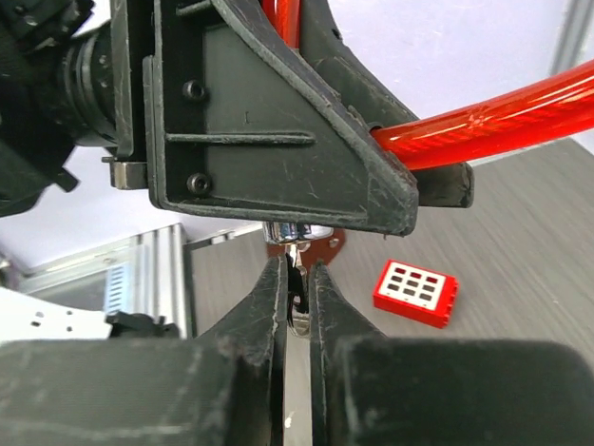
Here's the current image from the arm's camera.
The distance between the camera and the spot at (330,155) comes out to 0.113 m.
From the lens, the spot at (241,334) is about 0.083 m away.
The extra depth of the spot at (68,151) over the spot at (272,193) is 0.101 m.
Between the spot at (520,128) and the spot at (105,316), the one lying at greater depth is the spot at (105,316).
The spot at (516,73) appears at a camera distance of 0.697 m.
A straight line from the spot at (272,193) to the spot at (105,316) would be 0.388 m long.
The direct distance between the spot at (241,334) and the spot at (68,151) works out to 0.194 m.
